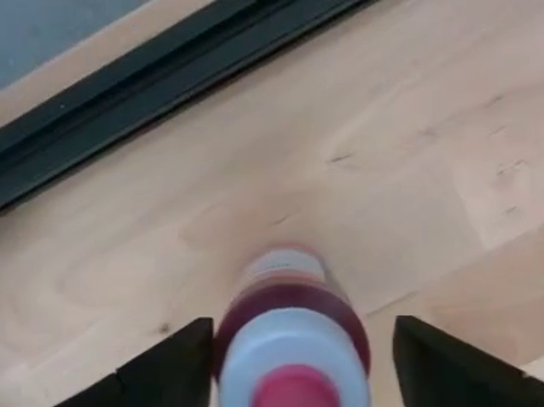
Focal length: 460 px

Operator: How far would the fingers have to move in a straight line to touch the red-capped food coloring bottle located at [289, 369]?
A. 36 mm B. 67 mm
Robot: A. 36 mm
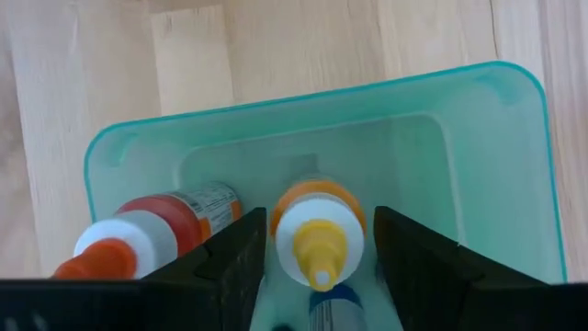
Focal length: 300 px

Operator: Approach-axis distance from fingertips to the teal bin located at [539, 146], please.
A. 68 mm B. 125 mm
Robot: A. 68 mm
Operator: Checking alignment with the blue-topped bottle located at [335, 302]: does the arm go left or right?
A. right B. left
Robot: A. right
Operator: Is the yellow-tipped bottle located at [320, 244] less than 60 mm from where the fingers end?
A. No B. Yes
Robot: B. Yes
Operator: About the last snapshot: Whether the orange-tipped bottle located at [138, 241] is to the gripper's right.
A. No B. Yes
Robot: A. No
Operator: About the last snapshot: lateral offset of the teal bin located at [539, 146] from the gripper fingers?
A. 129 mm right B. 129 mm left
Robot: A. 129 mm right
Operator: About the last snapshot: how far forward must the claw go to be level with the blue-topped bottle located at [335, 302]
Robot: 27 mm
